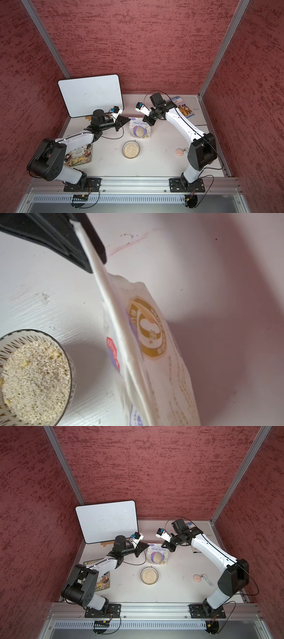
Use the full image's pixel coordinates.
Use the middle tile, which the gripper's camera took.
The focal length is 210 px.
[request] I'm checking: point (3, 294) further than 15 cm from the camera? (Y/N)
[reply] Y
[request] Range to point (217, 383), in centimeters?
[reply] Maybe 26.4 cm.
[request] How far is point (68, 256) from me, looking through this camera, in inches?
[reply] About 4.6 in.
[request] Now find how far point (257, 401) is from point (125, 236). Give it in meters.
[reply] Looks like 0.277 m.
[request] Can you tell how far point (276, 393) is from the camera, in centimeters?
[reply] It's 25.1 cm away.
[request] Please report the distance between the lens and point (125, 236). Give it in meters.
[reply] It's roughly 0.324 m from the lens.
